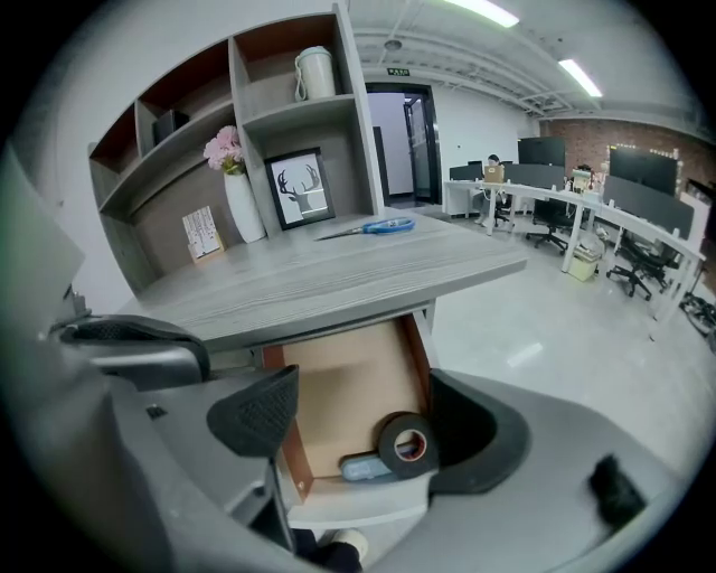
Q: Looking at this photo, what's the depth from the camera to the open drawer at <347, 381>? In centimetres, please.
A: about 20.2 cm
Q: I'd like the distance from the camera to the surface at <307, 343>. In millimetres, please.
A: about 217 mm
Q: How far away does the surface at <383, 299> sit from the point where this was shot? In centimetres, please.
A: about 10.2 cm
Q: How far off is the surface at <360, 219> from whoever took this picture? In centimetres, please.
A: about 35.3 cm
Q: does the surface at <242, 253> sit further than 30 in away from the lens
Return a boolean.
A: false
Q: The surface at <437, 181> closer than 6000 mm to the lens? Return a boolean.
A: true
